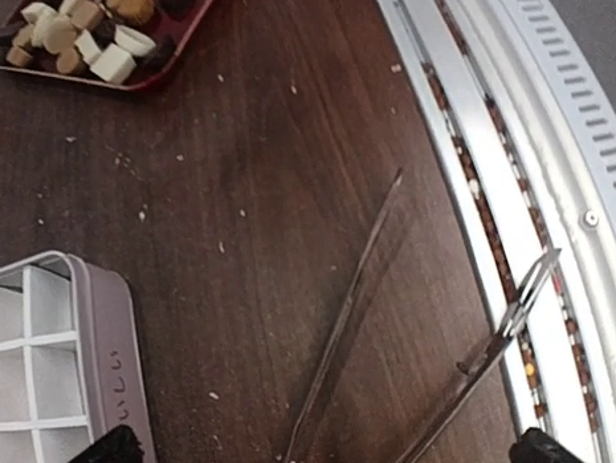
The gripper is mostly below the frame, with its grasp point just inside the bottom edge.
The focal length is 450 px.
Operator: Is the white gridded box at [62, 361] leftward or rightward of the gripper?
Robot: That's left.
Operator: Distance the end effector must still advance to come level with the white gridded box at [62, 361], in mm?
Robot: 101mm along the approach axis.
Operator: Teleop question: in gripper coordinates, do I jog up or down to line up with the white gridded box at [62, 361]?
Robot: The gripper should go down.
